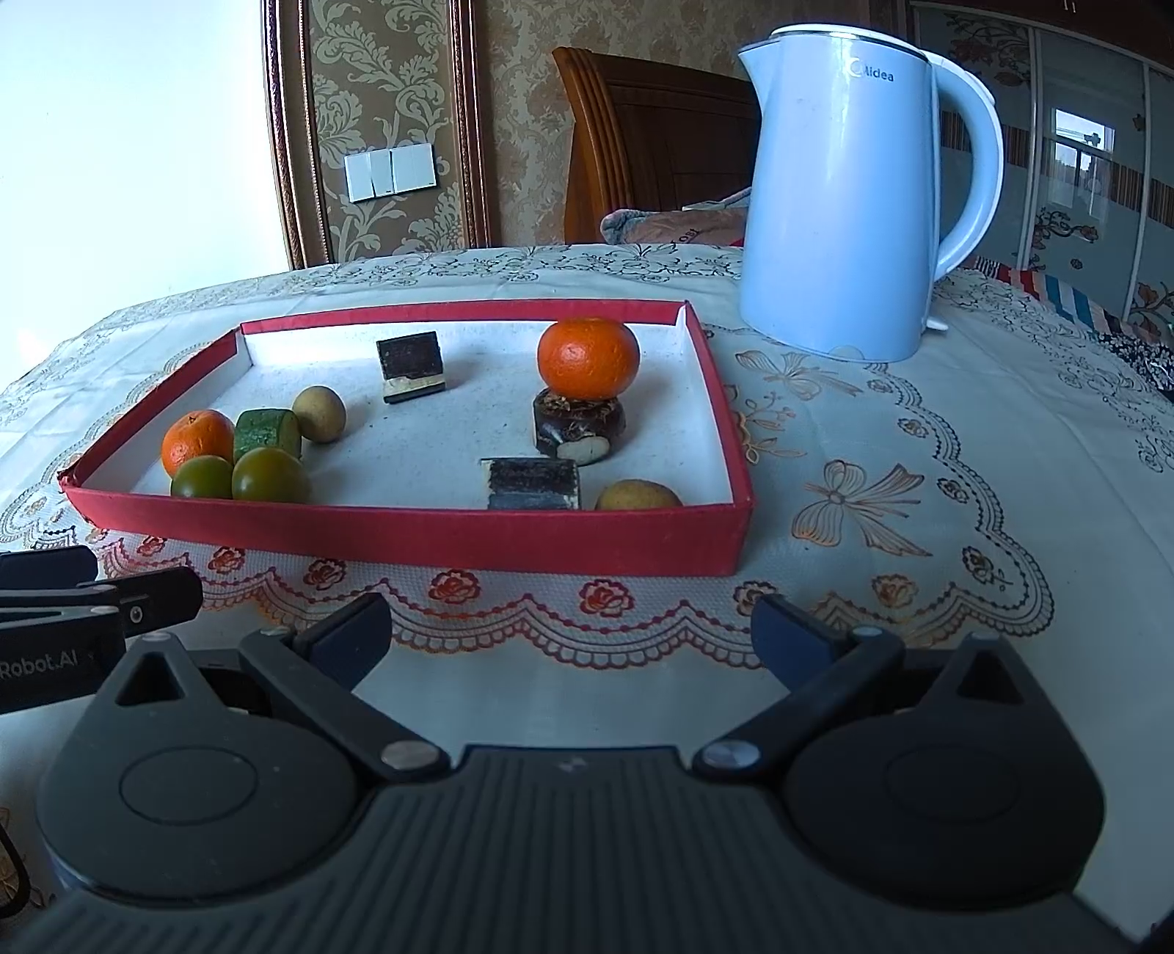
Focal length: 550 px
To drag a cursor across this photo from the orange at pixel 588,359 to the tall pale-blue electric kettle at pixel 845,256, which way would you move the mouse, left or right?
right
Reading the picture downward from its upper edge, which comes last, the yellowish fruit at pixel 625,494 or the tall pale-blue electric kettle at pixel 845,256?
the yellowish fruit
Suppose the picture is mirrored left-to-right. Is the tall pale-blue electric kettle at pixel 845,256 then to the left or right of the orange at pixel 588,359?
left
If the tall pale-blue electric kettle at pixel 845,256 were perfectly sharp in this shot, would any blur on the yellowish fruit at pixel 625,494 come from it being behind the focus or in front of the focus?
in front of the focus
